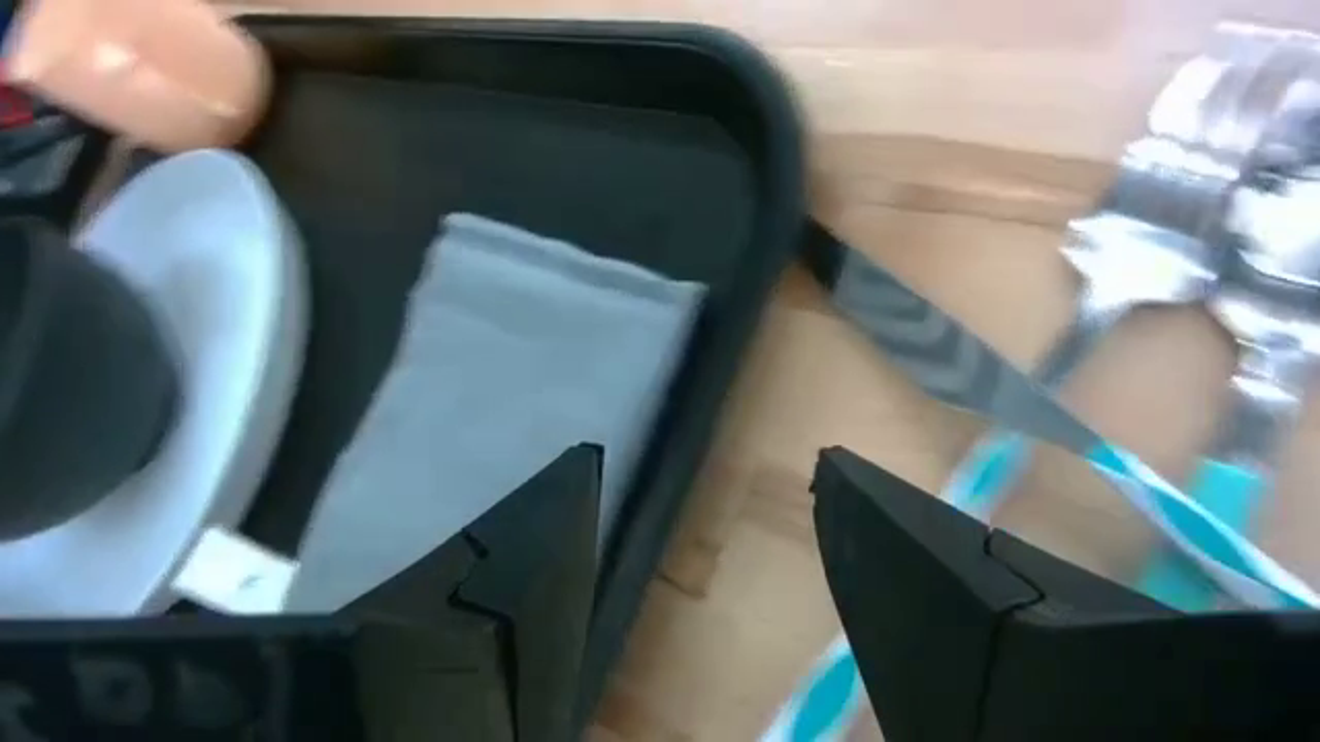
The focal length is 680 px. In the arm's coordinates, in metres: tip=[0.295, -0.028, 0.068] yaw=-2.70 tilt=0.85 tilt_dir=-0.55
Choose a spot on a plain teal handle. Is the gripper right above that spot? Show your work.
Plain teal handle: at (1226, 491)
Spot straight below the gripper: (857, 526)
Error right in the picture: about 0.074 m
Error up in the picture: about 0.003 m
Picture right, in the arm's axes = (cos(yaw), sin(yaw)) = (cos(-2.70), sin(-2.70)) = (-0.904, -0.427)
Picture up, in the arm's axes = (-sin(yaw), cos(yaw)) = (0.427, -0.904)
Move = error right * picture right + error up * picture up = 0.074 * (-0.904, -0.427) + 0.003 * (0.427, -0.904) = (-0.066, -0.034) m
Goal = tip + move = (0.295, -0.028) + (-0.066, -0.034) = (0.229, -0.062) m
Distance to move = sqrt((-0.066)^2 + (-0.034)^2) = 0.074 m
Lined up (within 0.02 m)? 0.074 >= 0.02, so no
